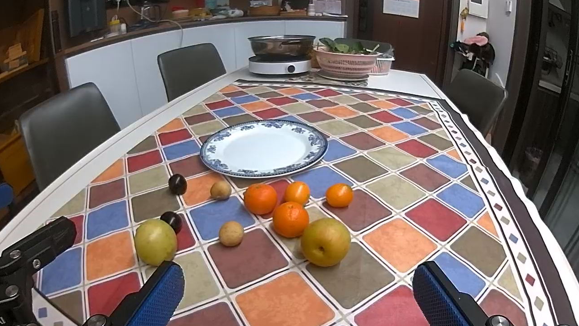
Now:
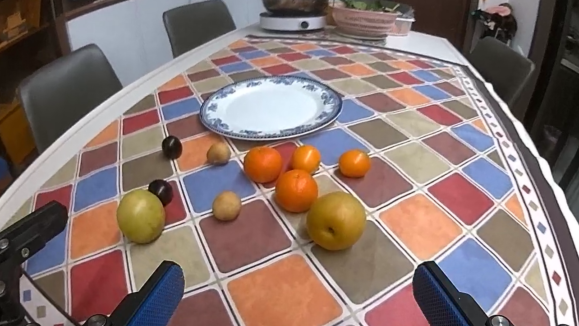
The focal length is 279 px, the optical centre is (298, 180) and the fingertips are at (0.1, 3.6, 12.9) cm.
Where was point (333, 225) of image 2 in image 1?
[323, 244]
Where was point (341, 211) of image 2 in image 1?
[329, 233]
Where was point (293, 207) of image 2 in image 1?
[288, 233]
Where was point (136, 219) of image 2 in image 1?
[152, 244]
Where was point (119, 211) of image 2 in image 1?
[136, 237]
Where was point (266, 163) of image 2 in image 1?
[263, 197]
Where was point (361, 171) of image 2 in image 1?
[345, 202]
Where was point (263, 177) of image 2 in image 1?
[260, 209]
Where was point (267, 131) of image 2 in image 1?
[262, 170]
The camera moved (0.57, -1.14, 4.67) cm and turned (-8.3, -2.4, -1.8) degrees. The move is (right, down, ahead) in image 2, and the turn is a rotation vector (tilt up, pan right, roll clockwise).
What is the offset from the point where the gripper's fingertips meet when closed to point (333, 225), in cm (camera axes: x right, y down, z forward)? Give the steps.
Same point in image 1: (323, 244)
Lens distortion: small
With the camera's turn undone = (323, 244) rotated by (8.3, 2.4, 1.8) degrees = (333, 204)
Parallax in y = 204 - 225 = -21 px
Pixels from centre = 204 - 180 = 24 px
Depth = (focal length * move down - pixels from centre * move ahead) / parallax = (279 * (-1.14) - 24 * 4.67) / (-21) = (-318.06 - 112.08) / (-21) = -430.14 / (-21) = 20.5 cm
Right of the camera = (x - centre x) * depth / focal length = (333 - 298) * 20.5 / 279 = 2.6 cm
Down from the camera = (y - centre y) * depth / focal length = (225 - 180) * 20.5 / 279 = 3.3 cm
From the fingertips = (right, down, depth) - fingertips = (2.6, 3.3, 20.5) - (0.1, 3.6, 12.9) = (2.5, -0.3, 7.6) cm
Is that point where the fingertips would close? no
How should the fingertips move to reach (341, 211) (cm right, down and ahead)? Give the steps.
Same point in image 1: (329, 233)
Lens distortion: small
With the camera's turn undone = (329, 233) rotated by (8.3, 2.4, 1.8) degrees = (339, 193)
Parallax in y = 193 - 211 = -18 px
Pixels from centre = 193 - 180 = 13 px
Depth = (focal length * move down - pixels from centre * move ahead) / parallax = (279 * (-1.14) - 13 * 4.67) / (-18) = (-318.06 - 60.71) / (-18) = -378.77 / (-18) = 21.0 cm
Right of the camera = (x - centre x) * depth / focal length = (341 - 298) * 21.0 / 279 = 3.2 cm
Down from the camera = (y - centre y) * depth / focal length = (211 - 180) * 21.0 / 279 = 2.3 cm
From the fingertips = (right, down, depth) - fingertips = (3.2, 2.3, 21.0) - (0.1, 3.6, 12.9) = (3.1, -1.3, 8.1) cm
Is that point where the fingertips would close? no
